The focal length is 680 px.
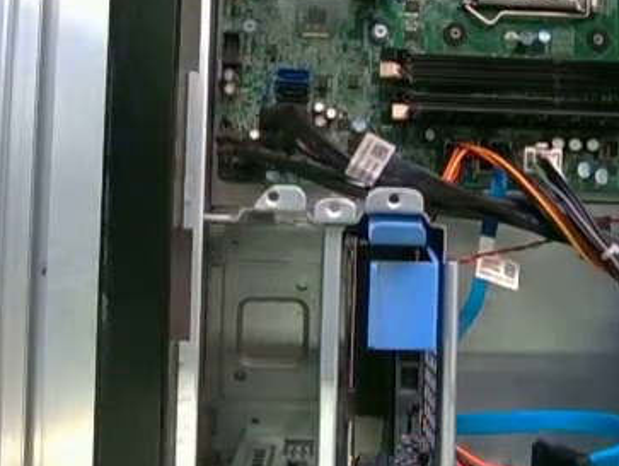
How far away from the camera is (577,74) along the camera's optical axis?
33.4 cm

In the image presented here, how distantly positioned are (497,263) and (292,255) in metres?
0.11

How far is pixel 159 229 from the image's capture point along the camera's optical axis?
187 mm

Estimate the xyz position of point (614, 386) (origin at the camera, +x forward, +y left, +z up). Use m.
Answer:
(0.357, -0.165, -0.083)

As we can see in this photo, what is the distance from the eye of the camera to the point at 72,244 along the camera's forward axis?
0.36m

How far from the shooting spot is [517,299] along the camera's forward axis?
0.36 m

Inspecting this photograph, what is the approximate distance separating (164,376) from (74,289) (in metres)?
0.20

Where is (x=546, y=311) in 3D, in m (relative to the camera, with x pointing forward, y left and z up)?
(0.359, -0.128, -0.042)

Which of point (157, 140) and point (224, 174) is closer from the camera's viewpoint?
point (157, 140)

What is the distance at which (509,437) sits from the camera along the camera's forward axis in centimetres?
36.1

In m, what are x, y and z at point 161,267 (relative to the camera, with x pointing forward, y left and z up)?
(0.187, 0.040, -0.009)

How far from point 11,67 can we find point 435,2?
0.746ft

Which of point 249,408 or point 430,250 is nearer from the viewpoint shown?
point 430,250

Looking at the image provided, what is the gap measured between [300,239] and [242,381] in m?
0.08

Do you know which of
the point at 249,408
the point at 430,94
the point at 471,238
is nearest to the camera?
the point at 471,238

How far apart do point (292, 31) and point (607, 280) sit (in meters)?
0.21

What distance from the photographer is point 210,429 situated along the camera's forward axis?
1.165 feet

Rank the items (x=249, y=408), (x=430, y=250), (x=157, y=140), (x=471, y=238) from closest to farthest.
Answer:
1. (x=157, y=140)
2. (x=430, y=250)
3. (x=471, y=238)
4. (x=249, y=408)

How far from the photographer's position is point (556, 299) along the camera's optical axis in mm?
358

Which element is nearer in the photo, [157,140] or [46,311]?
[157,140]

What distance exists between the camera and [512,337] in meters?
0.36

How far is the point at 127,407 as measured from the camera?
7.36 inches
